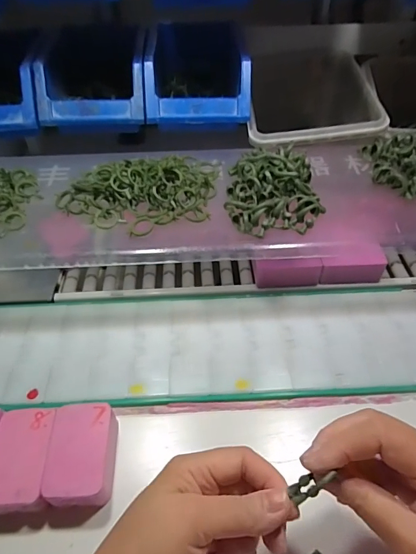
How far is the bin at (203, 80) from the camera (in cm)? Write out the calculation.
Endpoints: (143, 74), (251, 74)
Real span ≈ 13.8 cm
Apparent span = 251 - 143 = 108 px
Focal length ≈ 390 px
Distance = focal length × real span / apparent span = 390 × 13.8 / 108 = 49.8 cm
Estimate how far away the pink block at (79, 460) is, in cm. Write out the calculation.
Endpoints: (85, 404), (75, 505)
Real span ≈ 8.1 cm
Apparent span = √((85 - 75)² + (505 - 404)²) = 101 px
Distance = focal length × real span / apparent span = 390 × 8.1 / 101 = 31.3 cm
